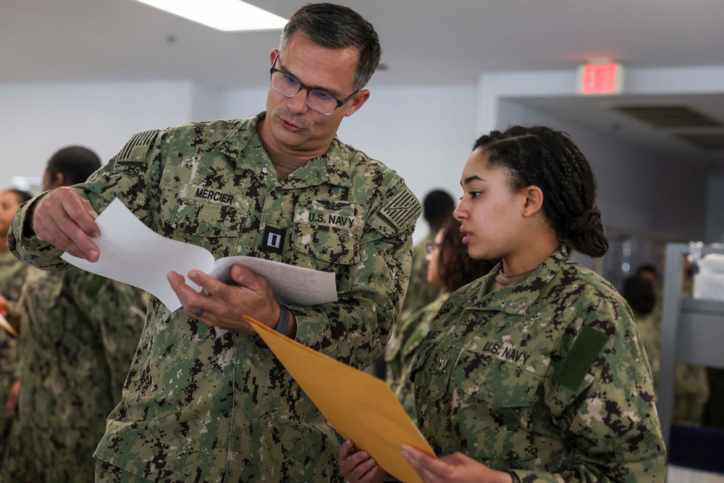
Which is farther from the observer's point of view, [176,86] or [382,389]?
[176,86]

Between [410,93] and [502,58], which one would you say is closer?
[502,58]

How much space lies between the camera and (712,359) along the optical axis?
355 centimetres

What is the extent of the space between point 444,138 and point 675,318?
13.4 feet

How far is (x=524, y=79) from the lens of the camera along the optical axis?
6.64 m

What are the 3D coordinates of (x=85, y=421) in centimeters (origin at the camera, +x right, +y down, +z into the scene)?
(-109, 71, 303)

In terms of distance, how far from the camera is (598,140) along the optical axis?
845cm

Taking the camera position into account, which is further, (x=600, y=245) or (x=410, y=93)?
(x=410, y=93)

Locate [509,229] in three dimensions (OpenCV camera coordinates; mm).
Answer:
(275, -22, 1427)

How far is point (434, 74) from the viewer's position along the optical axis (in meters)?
6.86

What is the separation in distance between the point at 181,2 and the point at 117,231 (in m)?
4.20

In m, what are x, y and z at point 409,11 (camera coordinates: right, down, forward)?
(0.30, -1.48, 4.91)

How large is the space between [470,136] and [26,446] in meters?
5.09

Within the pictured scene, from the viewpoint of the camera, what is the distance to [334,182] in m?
1.65

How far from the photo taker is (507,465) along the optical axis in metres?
1.31

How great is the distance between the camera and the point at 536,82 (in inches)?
259

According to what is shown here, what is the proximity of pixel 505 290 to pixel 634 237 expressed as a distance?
813 centimetres

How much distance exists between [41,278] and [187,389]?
1766 mm

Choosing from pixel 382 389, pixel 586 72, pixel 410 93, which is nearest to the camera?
pixel 382 389

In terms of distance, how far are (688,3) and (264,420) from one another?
157 inches

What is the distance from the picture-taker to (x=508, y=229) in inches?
56.2

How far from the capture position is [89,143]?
827cm

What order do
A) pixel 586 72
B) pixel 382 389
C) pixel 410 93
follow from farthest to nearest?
pixel 410 93, pixel 586 72, pixel 382 389
